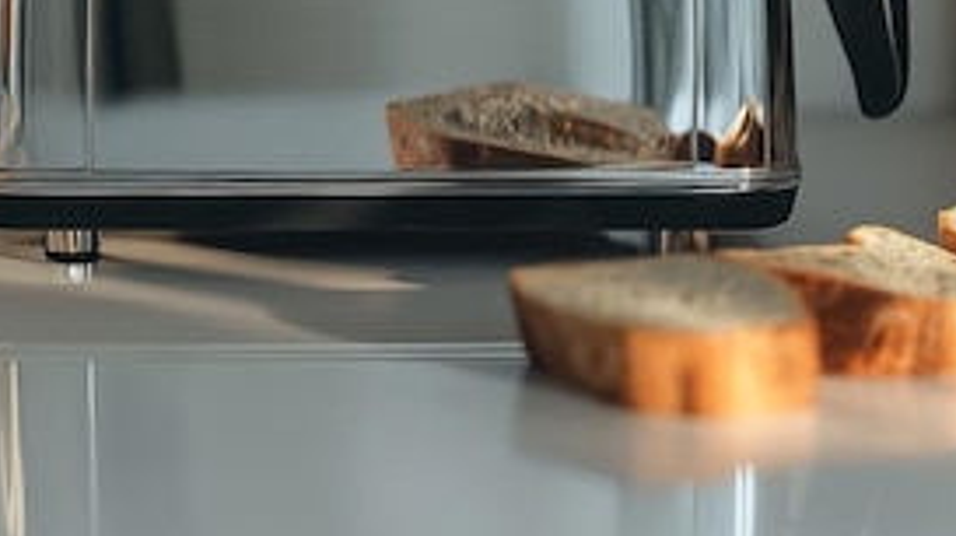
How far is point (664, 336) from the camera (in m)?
0.83
